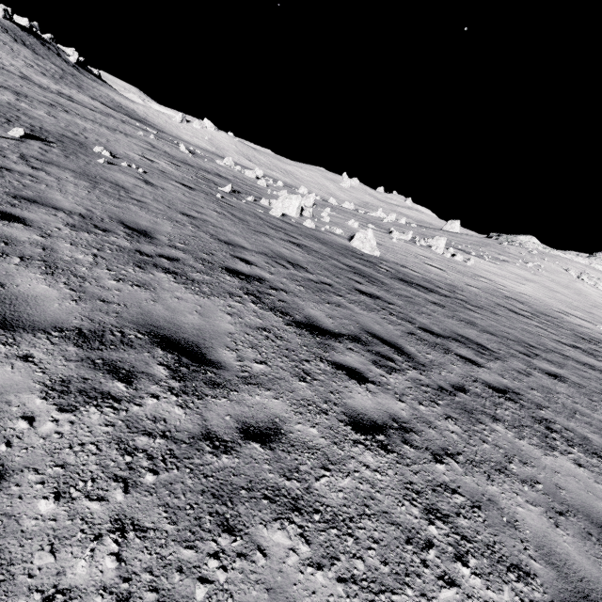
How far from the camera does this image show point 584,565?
2.83 m

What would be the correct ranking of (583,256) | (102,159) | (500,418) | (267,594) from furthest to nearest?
1. (583,256)
2. (102,159)
3. (500,418)
4. (267,594)

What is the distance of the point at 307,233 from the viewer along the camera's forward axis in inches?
597

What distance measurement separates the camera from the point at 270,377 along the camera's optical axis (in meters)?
3.58

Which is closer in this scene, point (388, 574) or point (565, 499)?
point (388, 574)

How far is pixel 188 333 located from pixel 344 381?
2.15 meters

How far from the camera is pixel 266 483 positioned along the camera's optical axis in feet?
7.75

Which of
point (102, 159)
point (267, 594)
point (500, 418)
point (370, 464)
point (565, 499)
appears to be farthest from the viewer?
point (102, 159)

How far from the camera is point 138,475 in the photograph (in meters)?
2.05

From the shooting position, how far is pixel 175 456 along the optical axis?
2.27 m

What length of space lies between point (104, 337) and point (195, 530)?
7.01 feet

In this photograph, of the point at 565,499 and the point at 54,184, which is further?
the point at 54,184

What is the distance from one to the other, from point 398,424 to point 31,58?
81.3 metres

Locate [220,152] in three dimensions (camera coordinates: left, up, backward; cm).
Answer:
(1882, 3467, -7044)

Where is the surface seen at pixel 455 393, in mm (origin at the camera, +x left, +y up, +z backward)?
(-2637, -1579, -5129)

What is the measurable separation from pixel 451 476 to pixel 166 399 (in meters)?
3.06

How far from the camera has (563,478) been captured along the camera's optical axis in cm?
405

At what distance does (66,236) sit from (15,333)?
2.77 metres

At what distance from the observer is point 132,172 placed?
11.9 metres

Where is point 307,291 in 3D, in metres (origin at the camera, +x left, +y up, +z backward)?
(-0.14, 0.23, -7.05)

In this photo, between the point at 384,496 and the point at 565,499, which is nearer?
the point at 384,496

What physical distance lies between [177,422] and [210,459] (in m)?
0.44

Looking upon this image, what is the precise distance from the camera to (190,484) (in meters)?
2.13
